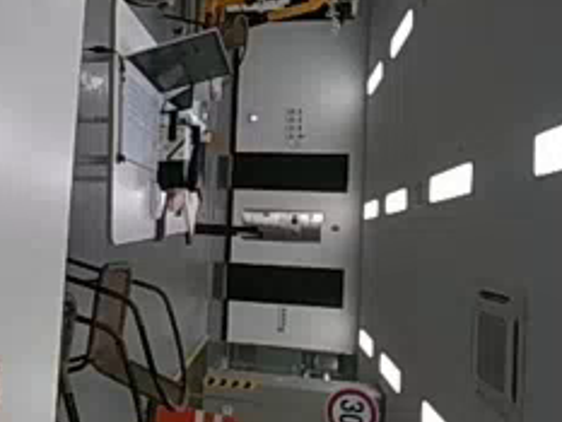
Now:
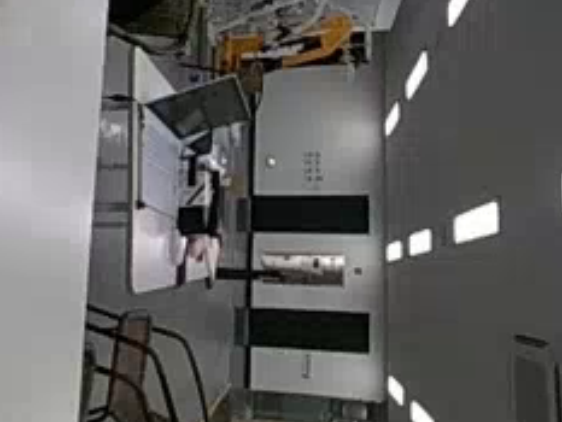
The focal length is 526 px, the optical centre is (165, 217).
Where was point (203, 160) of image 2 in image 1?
[184, 115]
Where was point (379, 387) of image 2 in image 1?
[351, 339]
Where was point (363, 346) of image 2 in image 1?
[336, 300]
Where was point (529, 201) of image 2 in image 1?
[501, 163]
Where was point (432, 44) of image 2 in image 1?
[419, 2]
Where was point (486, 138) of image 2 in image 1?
[465, 99]
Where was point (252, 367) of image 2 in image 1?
[229, 320]
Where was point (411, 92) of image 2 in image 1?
[395, 51]
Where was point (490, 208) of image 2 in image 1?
[465, 169]
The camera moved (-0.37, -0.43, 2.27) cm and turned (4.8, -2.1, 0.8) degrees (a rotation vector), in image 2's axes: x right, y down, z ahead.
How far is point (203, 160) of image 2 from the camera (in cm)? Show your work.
Match in image 1: (184, 115)
Lens distortion: small
With the camera's turn undone = (184, 115) rotated by (-4.8, 2.1, -0.8) degrees = (202, 160)
Parallax in x = 202 - 203 = -1 px, too small to triangulate
Depth ≈ 163.3 cm
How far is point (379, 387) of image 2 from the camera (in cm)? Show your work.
Match in image 1: (351, 339)
Lens distortion: small
With the camera's turn undone = (351, 339) rotated by (-4.8, 2.1, -0.8) degrees = (380, 386)
Parallax in x = 380 - 379 = 1 px, too small to triangulate
Depth ≈ 902.1 cm
